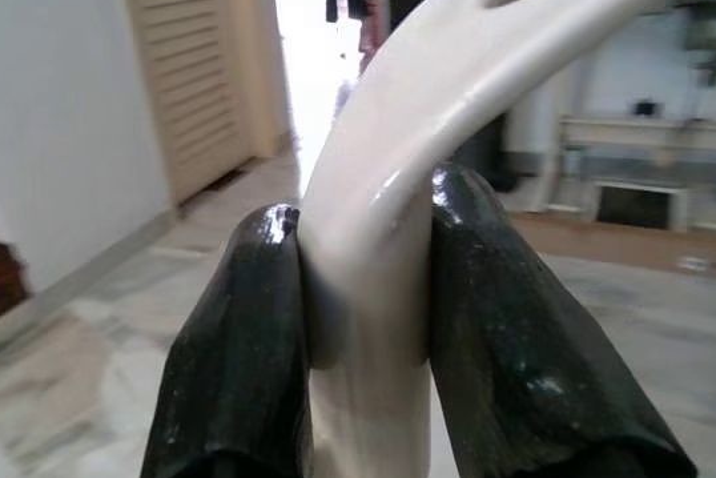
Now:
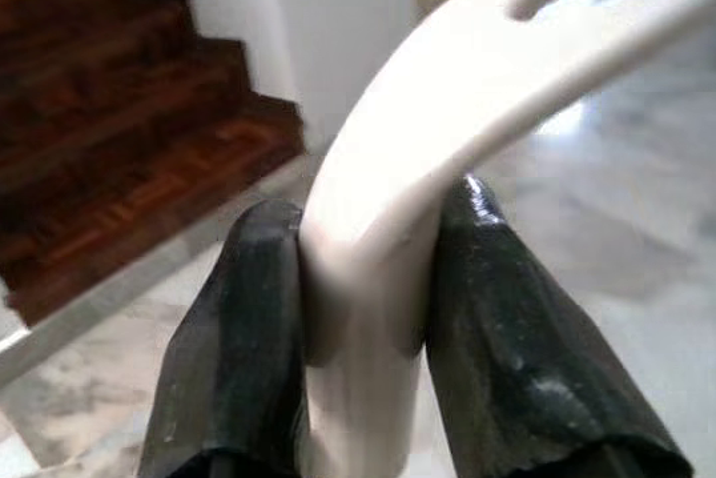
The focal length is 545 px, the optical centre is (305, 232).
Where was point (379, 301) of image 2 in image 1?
moved
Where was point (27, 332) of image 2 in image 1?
out of view
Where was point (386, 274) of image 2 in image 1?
moved
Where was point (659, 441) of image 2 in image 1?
on the gripper
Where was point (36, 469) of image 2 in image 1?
out of view
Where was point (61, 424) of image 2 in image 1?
out of view
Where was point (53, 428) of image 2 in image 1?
out of view
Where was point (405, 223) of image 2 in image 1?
moved
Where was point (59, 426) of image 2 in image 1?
out of view
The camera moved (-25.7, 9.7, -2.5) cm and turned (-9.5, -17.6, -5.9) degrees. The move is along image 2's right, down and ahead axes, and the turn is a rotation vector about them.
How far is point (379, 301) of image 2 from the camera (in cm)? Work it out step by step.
Match in image 1: it moved, so can't triangulate
Estimated depth ≈ 7.2 cm
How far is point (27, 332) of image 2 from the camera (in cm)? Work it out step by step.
Match in image 1: out of view, so can't triangulate
Estimated depth ≈ 115.3 cm
